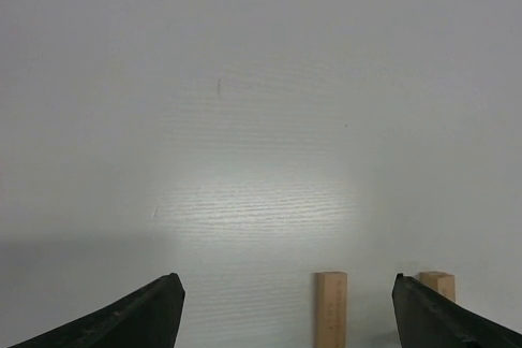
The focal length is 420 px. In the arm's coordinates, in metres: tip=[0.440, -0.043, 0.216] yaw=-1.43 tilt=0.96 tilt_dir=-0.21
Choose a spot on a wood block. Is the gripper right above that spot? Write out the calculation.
Wood block: pixel (332, 283)
Spot straight below the gripper: (181, 258)
Gap right in the picture: about 0.133 m
Gap up in the picture: about -0.026 m
Picture right, in the arm's axes = (cos(yaw), sin(yaw)) = (cos(-1.43), sin(-1.43)) = (0.140, -0.990)
Picture up, in the arm's axes = (-sin(yaw), cos(yaw)) = (0.990, 0.140)
Move = gap right * picture right + gap up * picture up = 0.133 * (0.140, -0.990) + (-0.026) * (0.990, 0.140) = (-0.007, -0.135) m
New position = tip + move = (0.440, -0.043) + (-0.007, -0.135) = (0.433, -0.178) m
Distance to move = sqrt((-0.007)^2 + (-0.135)^2) = 0.135 m
Lined up (within 0.02 m)? 0.135 >= 0.02, so no
